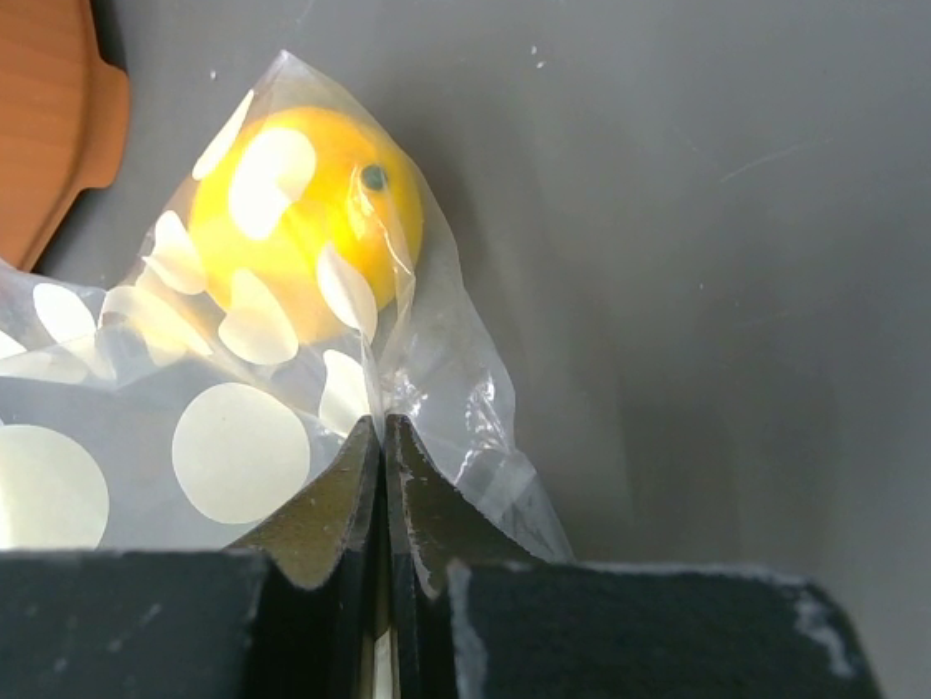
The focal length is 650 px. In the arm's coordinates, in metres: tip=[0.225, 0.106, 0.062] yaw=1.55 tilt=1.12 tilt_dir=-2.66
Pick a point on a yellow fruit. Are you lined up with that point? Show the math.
Yellow fruit: at (305, 217)
Spot straight below the gripper: (515, 414)
Error right in the image ≈ -0.025 m
Error up in the image ≈ 0.051 m
Image right, in the arm's axes = (cos(yaw), sin(yaw)) = (cos(1.55), sin(1.55)) = (0.021, 1.000)
Image up, in the arm's axes = (-sin(yaw), cos(yaw)) = (-1.000, 0.021)
Move = error right · image right + error up · image up = -0.025 · (0.021, 1.000) + 0.051 · (-1.000, 0.021) = (-0.052, -0.024) m
New position = tip + move = (0.225, 0.106) + (-0.052, -0.024) = (0.173, 0.082) m
Length of the move = √((-0.052)² + (-0.024)²) = 0.057 m
Lined up (within 0.02 m)? 0.057 ≥ 0.02, so no
